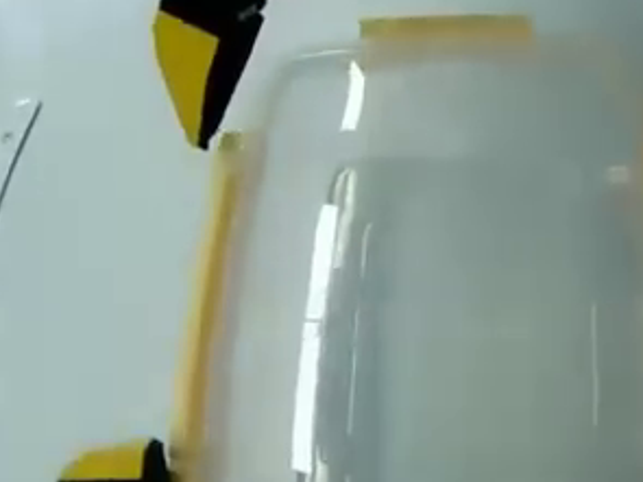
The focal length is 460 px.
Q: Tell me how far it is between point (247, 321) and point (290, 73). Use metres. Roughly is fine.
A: ~0.15 metres
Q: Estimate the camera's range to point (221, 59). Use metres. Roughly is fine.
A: ~0.11 metres
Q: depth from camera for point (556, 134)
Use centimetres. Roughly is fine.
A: ~20 centimetres
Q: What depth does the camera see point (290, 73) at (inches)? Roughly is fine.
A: ~11 inches
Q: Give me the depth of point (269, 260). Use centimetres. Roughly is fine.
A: ~22 centimetres
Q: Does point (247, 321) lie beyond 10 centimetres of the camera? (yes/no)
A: yes
